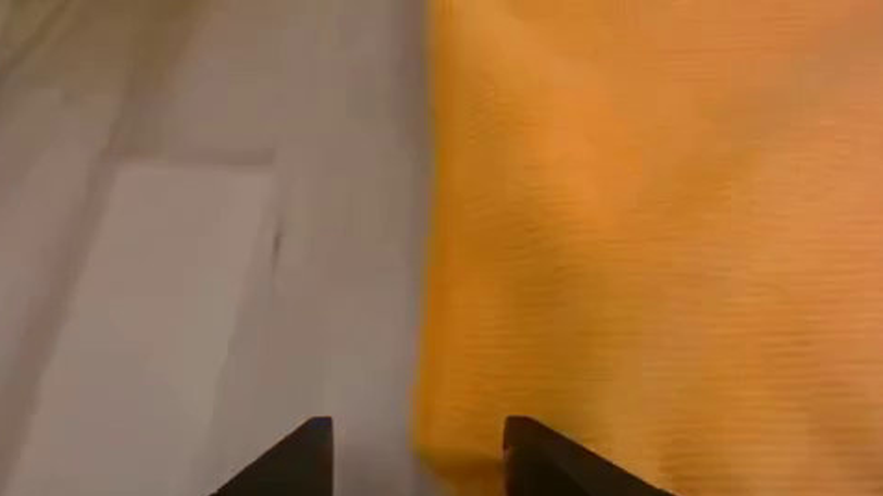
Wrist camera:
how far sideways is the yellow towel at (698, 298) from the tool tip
Right by 5.1 centimetres
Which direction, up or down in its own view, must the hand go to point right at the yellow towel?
Up
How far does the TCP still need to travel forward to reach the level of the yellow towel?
1.2 centimetres
